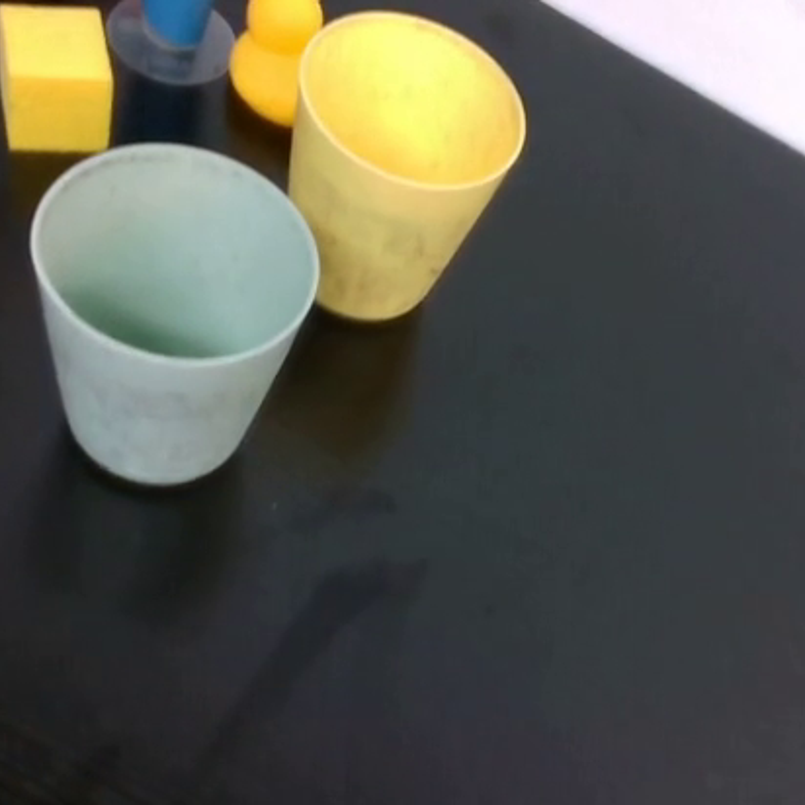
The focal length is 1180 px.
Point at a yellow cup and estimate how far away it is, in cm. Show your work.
Location: (409, 126)
Edge pixels: (293, 157), (502, 179)
Apparent size = sqrt((502 - 293)**2 + (179 - 157)**2) = 210 px
True size ~ 7.9 cm
Distance from the camera = focal length * true size / apparent size = 1180 * 7.9 / 210 = 44.4 cm
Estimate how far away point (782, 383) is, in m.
0.546
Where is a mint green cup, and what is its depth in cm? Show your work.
Location: (174, 262)
Edge pixels: (152, 145), (217, 467)
Apparent size = sqrt((217 - 152)**2 + (467 - 145)**2) = 328 px
True size ~ 10.9 cm
Distance from the camera = focal length * true size / apparent size = 1180 * 10.9 / 328 = 39.2 cm
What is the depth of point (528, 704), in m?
0.421
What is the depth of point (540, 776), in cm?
40.9
